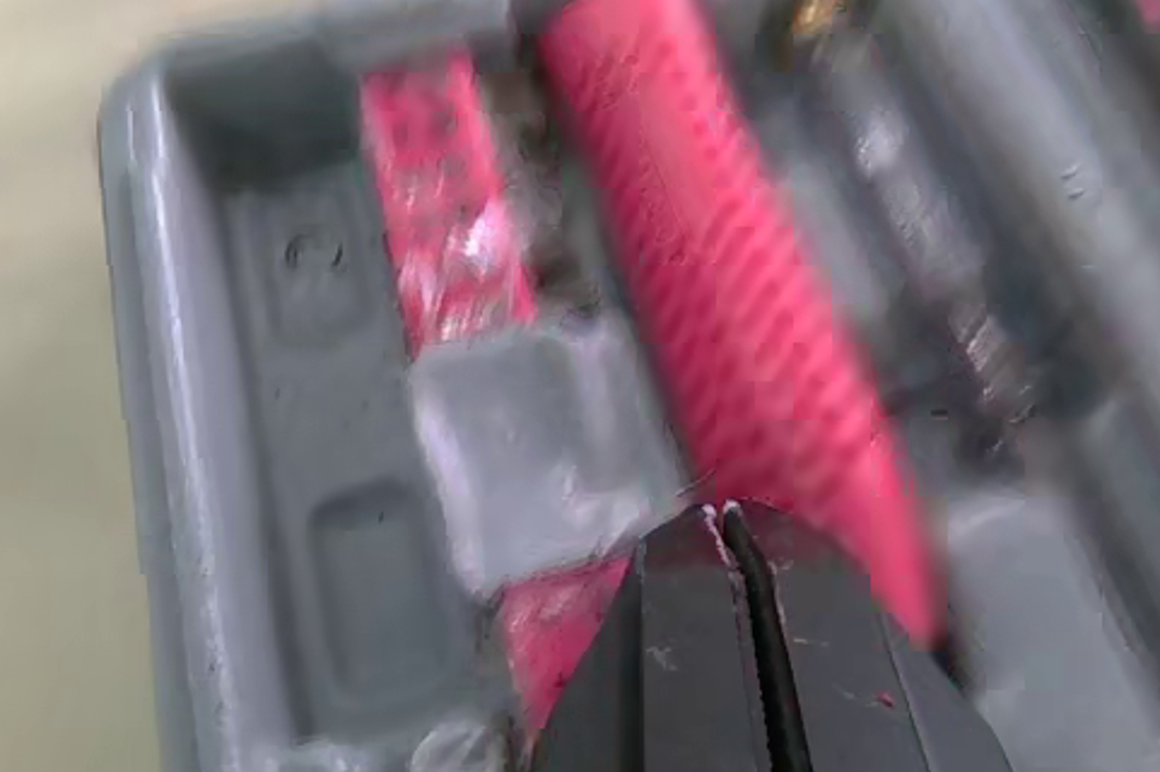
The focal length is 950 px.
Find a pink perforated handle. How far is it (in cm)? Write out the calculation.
Pixel: (770, 392)
Edge pixels: (657, 360), (820, 286)
Apparent size = √((820 - 657)² + (360 - 286)²) = 179 px
Actual size ≈ 2.1 cm
Distance from the camera = focal length · actual size / apparent size = 950 · 2.1 / 179 = 11.1 cm
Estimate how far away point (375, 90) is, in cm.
12.7
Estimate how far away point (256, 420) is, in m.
0.118
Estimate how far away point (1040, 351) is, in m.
0.114
